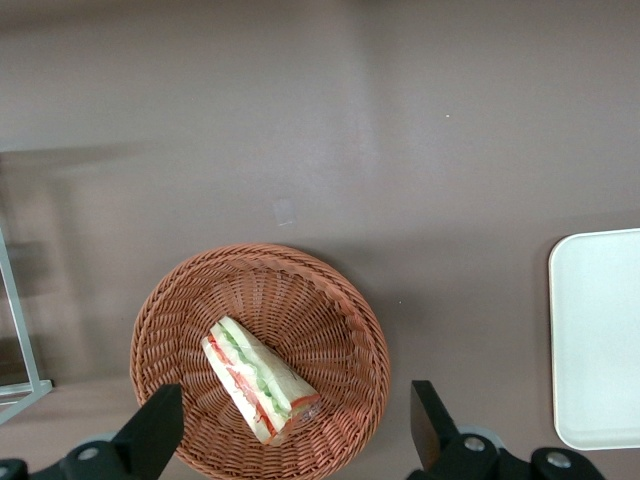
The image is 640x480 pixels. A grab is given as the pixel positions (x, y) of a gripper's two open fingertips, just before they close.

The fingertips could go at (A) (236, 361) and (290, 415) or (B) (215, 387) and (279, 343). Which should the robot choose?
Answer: B

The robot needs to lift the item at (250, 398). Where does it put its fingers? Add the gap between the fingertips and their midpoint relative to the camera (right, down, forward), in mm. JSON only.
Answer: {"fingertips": [[229, 398], [279, 353]], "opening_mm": 77, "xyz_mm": [-74, 141, 417]}

